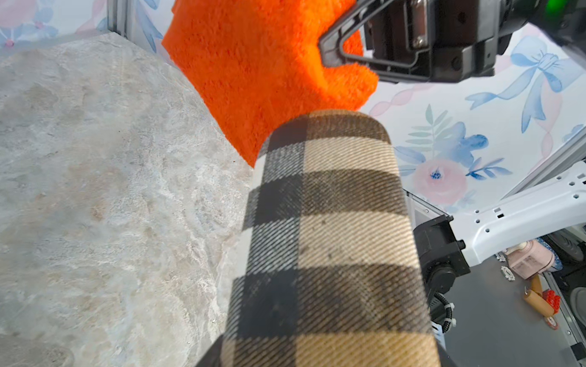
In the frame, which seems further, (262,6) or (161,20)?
(161,20)

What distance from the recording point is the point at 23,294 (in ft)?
1.026

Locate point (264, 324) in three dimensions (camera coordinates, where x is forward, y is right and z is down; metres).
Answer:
(0.079, -0.007, 0.036)

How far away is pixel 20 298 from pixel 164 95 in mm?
394

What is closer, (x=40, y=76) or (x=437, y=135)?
(x=40, y=76)

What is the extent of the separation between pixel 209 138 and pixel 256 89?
1.347ft

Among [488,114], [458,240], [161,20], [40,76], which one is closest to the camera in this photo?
[458,240]

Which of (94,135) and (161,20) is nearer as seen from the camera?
(94,135)

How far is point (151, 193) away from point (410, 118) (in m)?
0.536

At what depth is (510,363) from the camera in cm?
48.5

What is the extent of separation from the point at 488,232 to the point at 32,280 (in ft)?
1.769

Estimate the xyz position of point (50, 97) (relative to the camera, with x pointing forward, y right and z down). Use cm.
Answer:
(49.2, -37.0, -12.5)

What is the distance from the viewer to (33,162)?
1.343 ft

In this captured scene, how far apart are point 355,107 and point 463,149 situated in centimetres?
60.2

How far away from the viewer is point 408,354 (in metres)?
0.067

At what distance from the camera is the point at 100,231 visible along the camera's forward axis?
1.243 feet

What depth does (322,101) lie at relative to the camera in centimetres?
16.6

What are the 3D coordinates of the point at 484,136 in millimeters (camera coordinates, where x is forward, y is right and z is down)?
(614, 446, -102)

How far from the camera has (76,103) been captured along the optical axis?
50.2cm

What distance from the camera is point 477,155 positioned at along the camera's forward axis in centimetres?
64.4

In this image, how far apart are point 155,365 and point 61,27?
0.629m

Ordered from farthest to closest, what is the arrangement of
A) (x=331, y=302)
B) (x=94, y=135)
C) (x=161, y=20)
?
(x=161, y=20)
(x=94, y=135)
(x=331, y=302)

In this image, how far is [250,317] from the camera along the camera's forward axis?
0.270 feet
